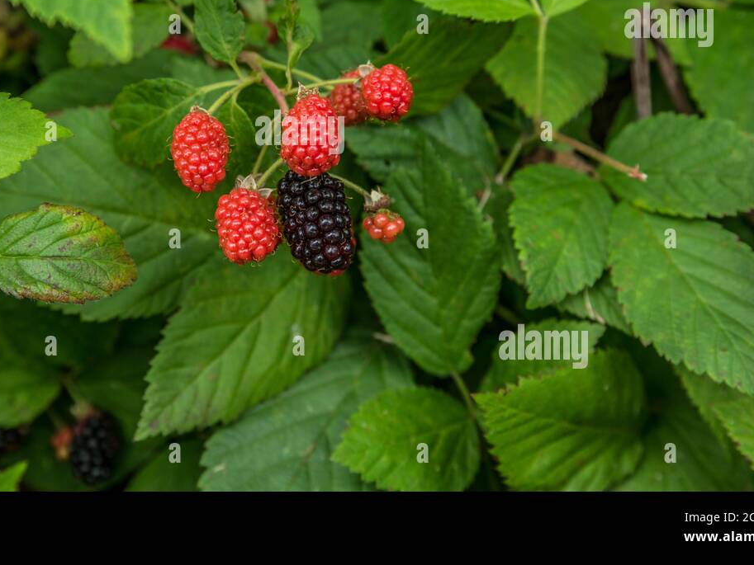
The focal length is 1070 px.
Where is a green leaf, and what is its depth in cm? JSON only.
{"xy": [116, 205], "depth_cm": 28.3}
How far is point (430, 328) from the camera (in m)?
0.285
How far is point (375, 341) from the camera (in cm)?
30.2
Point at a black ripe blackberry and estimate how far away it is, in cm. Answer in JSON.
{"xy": [316, 222], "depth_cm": 22.9}
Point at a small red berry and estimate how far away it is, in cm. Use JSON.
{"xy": [310, 136], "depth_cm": 21.8}
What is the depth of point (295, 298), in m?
0.288
